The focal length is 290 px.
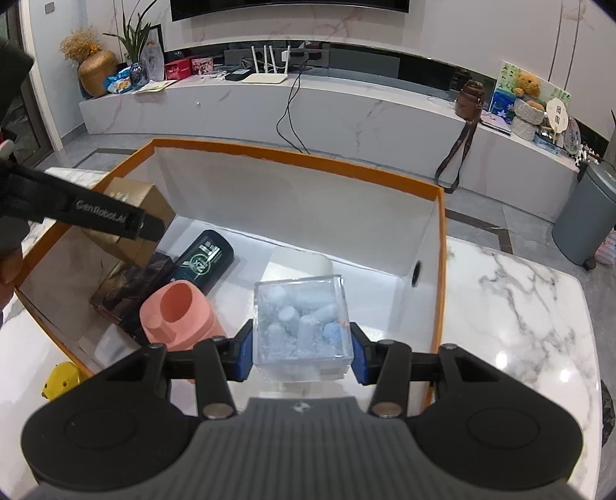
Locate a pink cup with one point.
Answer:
[179, 314]

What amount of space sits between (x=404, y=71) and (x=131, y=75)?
5.053 ft

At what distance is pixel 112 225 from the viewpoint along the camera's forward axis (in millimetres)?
134

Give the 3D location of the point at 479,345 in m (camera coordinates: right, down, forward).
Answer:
(0.168, 0.083, 0.230)

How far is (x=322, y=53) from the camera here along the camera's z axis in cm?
108.3

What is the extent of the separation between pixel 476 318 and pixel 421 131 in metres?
0.98

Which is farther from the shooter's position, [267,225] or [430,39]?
[430,39]

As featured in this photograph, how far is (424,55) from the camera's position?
0.94 metres

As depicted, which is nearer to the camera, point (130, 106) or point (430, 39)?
point (430, 39)

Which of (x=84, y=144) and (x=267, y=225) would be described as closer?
(x=267, y=225)

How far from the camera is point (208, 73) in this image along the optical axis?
4.291 ft

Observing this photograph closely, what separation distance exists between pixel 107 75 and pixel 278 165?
6.698 ft

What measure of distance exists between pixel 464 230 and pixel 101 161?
6.122 feet

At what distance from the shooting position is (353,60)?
1.10 m

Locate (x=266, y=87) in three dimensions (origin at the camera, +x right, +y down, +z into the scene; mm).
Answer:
(-159, -739, 1075)

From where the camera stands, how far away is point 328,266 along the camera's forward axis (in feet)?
0.86

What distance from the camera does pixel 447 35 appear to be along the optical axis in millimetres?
819

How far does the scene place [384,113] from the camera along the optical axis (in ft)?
3.27
